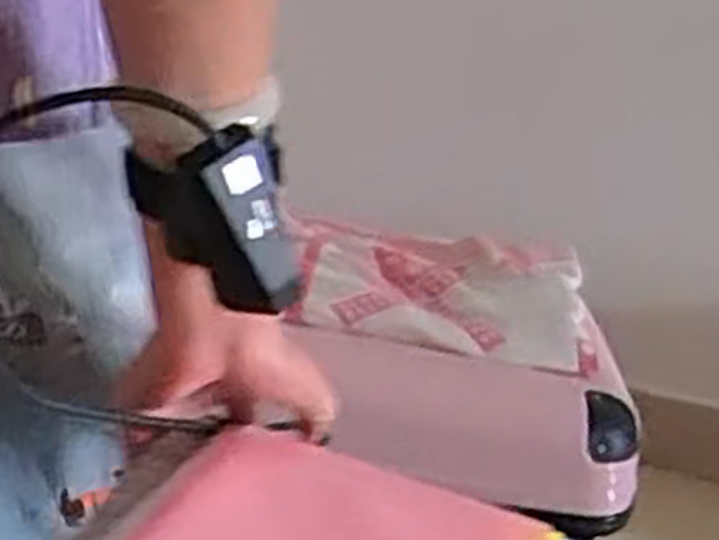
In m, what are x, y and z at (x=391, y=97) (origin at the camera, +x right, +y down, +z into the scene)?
(0.036, -0.196, 1.481)

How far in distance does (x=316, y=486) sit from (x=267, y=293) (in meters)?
0.11

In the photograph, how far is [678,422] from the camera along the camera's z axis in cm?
153.1

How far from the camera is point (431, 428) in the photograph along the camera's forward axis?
3.320 feet

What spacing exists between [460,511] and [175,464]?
5.17 inches

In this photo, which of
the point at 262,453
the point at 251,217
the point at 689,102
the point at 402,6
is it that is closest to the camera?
the point at 251,217

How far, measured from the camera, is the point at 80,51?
564 mm

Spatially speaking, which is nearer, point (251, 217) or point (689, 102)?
point (251, 217)

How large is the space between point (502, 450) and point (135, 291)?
0.47 metres

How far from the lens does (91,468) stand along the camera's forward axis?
702 mm

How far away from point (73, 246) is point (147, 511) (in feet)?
0.53

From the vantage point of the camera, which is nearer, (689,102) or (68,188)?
(68,188)

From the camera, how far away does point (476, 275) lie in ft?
3.65

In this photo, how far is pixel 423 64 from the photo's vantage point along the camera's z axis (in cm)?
145.1

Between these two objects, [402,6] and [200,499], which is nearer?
[200,499]

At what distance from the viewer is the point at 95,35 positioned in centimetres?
56.6

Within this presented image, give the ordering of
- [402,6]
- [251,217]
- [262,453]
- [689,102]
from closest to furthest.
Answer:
[251,217] → [262,453] → [689,102] → [402,6]

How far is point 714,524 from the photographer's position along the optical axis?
4.834ft

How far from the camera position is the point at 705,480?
1.49 metres

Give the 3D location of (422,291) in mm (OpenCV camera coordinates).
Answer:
(53, 19, 1084)

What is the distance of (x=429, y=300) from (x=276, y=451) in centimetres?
51.1

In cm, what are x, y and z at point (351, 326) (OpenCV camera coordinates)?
(-0.7, 4.7, 104.3)

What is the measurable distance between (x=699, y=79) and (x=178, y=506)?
2.813ft
